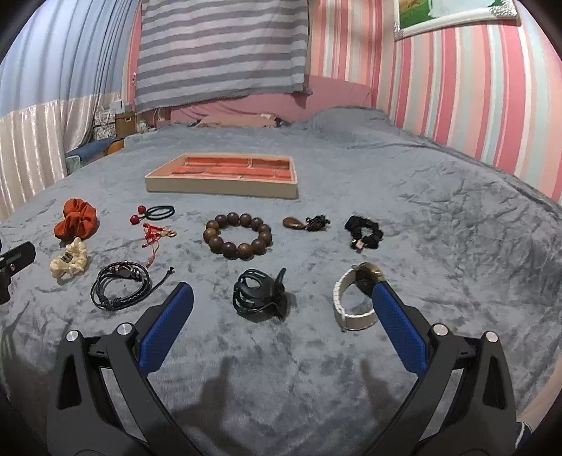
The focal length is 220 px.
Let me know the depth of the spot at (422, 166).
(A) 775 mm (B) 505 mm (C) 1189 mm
(B) 505 mm
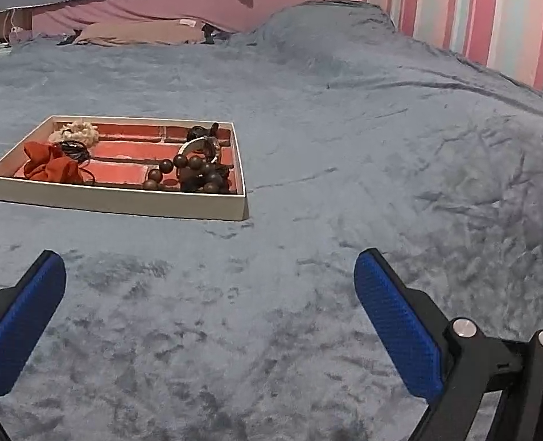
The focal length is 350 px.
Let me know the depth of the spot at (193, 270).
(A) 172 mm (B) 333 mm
(B) 333 mm
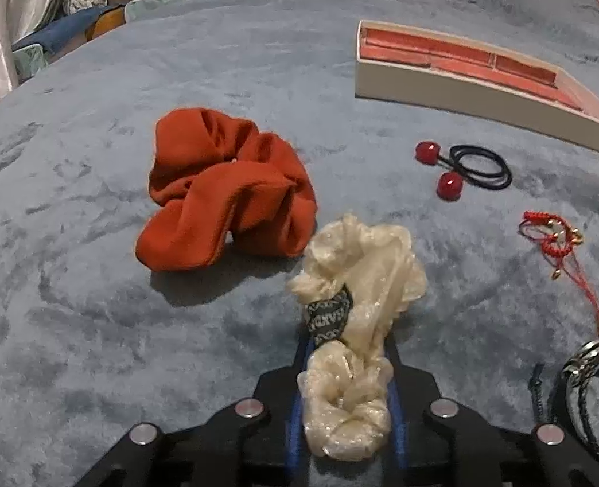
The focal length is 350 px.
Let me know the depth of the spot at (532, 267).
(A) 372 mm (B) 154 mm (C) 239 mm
(B) 154 mm
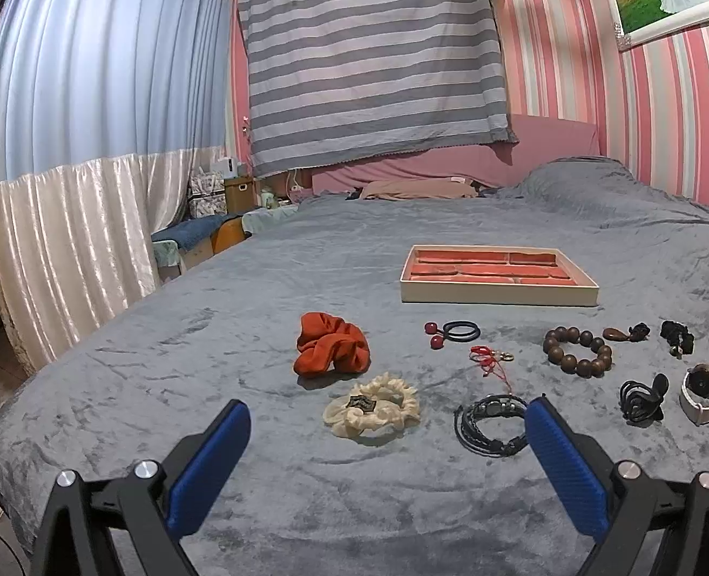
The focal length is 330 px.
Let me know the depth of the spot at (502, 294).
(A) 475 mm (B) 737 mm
(A) 475 mm
